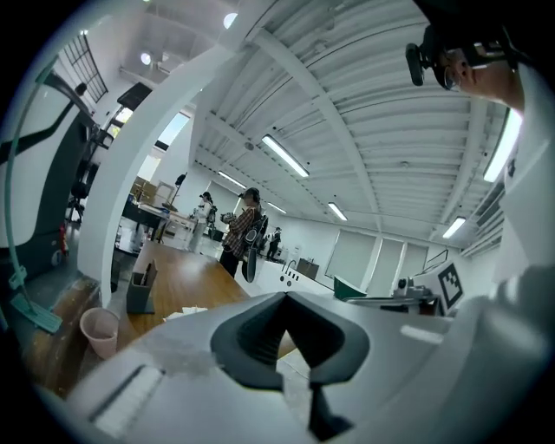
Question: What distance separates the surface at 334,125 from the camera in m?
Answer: 1.35 m, roughly.

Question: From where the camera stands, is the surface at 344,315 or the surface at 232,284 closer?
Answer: Closer: the surface at 344,315

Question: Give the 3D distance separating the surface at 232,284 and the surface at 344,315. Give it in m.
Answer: It comes to 0.83 m.

